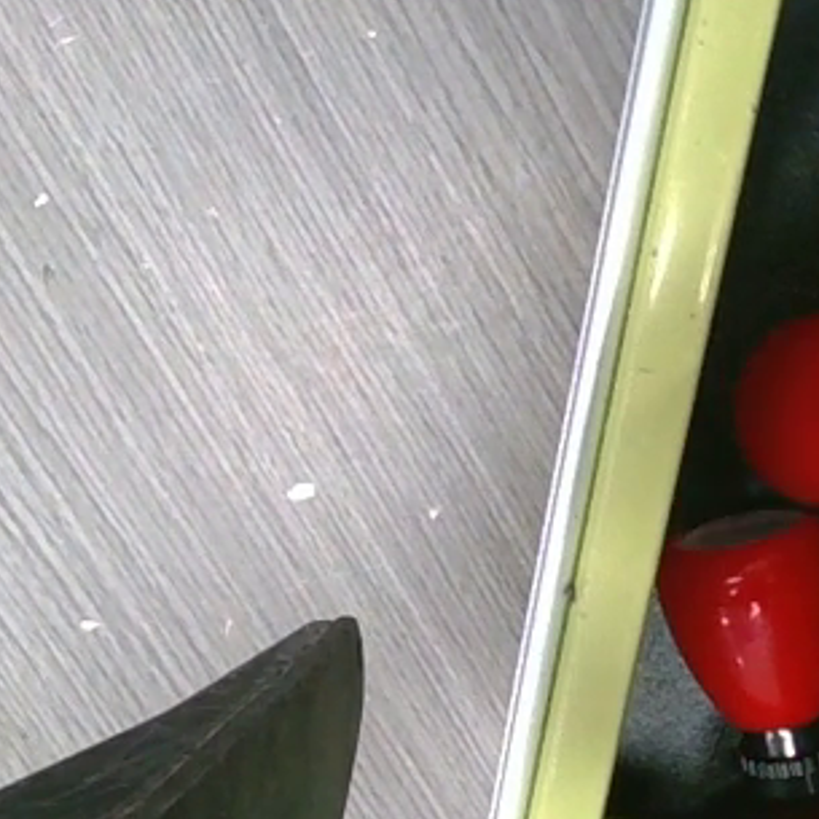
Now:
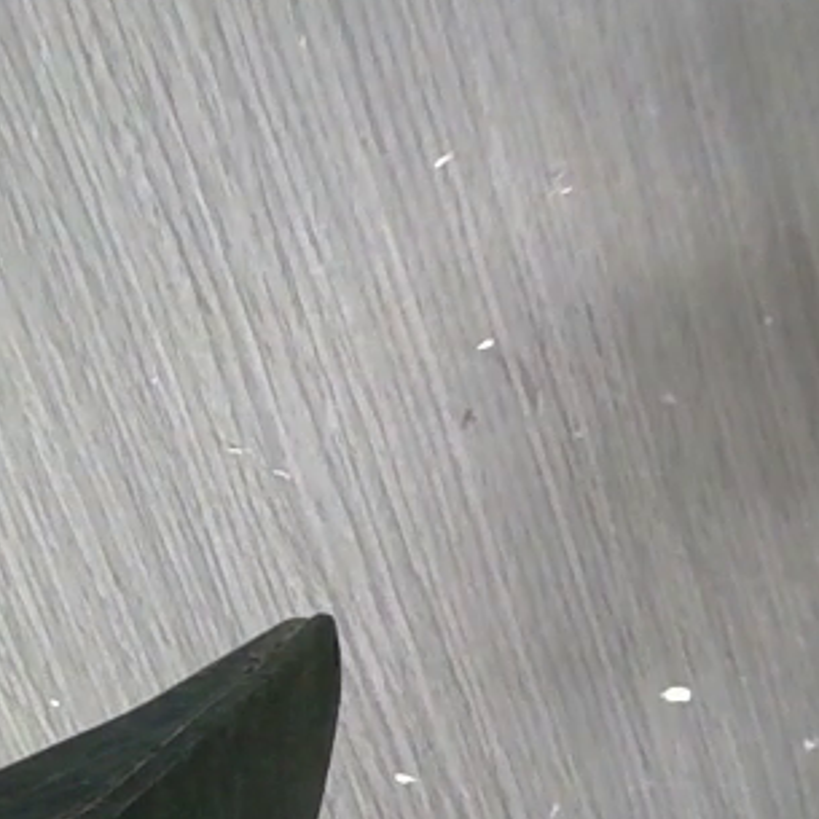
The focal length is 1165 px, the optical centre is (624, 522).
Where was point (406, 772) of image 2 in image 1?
[89, 617]
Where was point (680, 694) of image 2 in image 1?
[305, 490]
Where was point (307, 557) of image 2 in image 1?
out of view
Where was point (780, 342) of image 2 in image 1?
[294, 138]
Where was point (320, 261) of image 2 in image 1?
out of view
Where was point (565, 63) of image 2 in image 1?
out of view
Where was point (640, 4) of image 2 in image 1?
out of view
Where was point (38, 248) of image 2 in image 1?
out of view
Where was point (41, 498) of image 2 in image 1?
out of view
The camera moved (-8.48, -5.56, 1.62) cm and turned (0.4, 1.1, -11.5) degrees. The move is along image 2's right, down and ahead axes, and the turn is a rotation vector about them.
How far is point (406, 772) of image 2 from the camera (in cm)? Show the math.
Same point in image 1: (89, 617)
Lens distortion: small
Corrected for the turn = (89, 617) rotated by (-0.4, -1.1, 11.5) degrees = (53, 514)
Disparity in x = 53 − 406 = -353 px
Pixels from centre = 53 − 624 = -571 px
Depth = (focal length × move right − pixels from centre × move ahead) / disparity = (1165 × (-8.48) − (-571) × 1.62) / (-353) = (-9879.2 − (-925.02)) / (-353) = -8954.18 / (-353) = 25.4 cm
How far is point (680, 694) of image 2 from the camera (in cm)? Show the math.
Same point in image 1: (305, 490)
Lens distortion: small
Corrected for the turn = (305, 490) rotated by (-0.4, -1.1, 11.5) degrees = (293, 432)
Disparity in x = 293 − 680 = -387 px
Pixels from centre = 293 − 624 = -331 px
Depth = (focal length × move right − pixels from centre × move ahead) / disparity = (1165 × (-8.48) − (-331) × 1.62) / (-387) = (-9879.2 − (-536.22)) / (-387) = -9342.98 / (-387) = 24.1 cm
